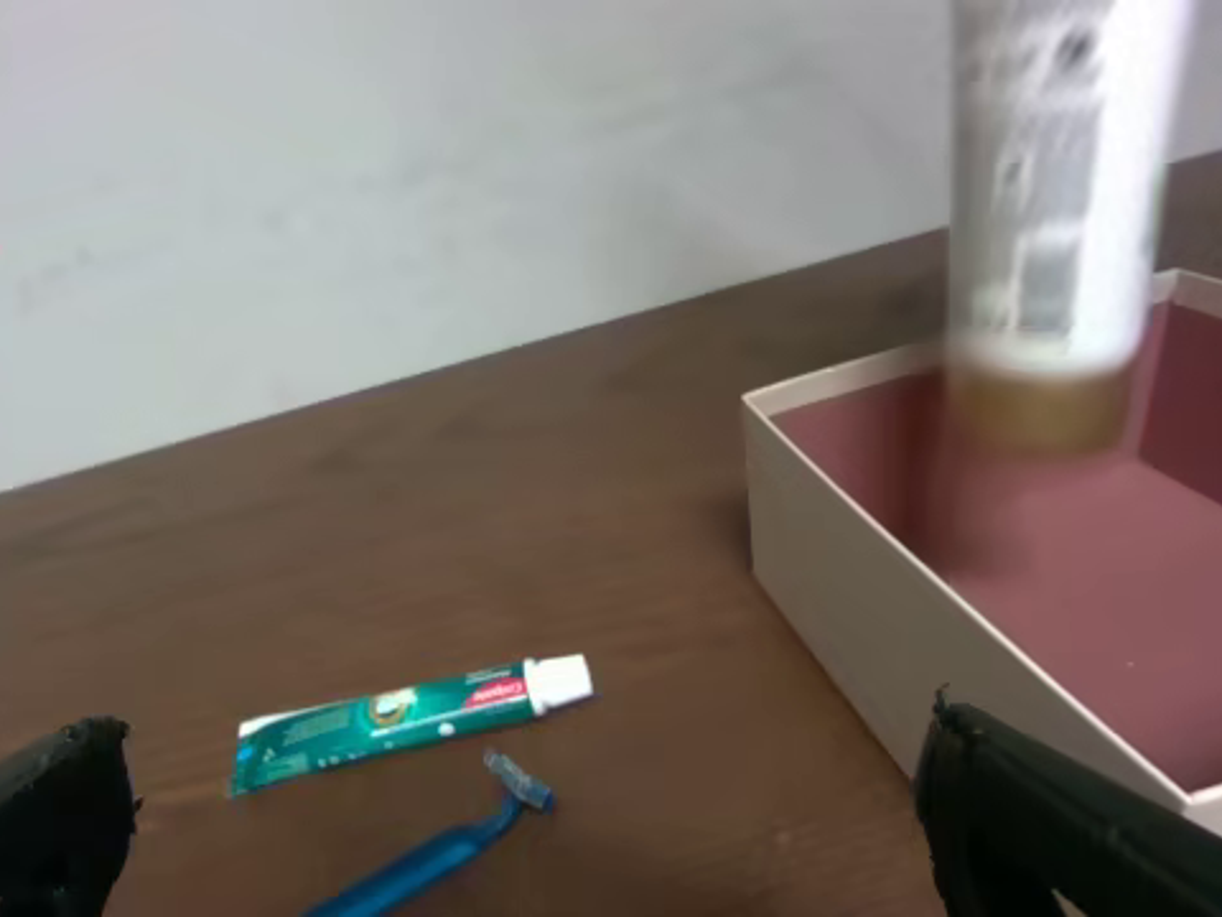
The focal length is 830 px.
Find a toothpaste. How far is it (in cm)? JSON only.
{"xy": [311, 739], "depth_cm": 32.1}
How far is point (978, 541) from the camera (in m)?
0.350
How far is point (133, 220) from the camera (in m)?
0.529
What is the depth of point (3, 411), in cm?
57.0
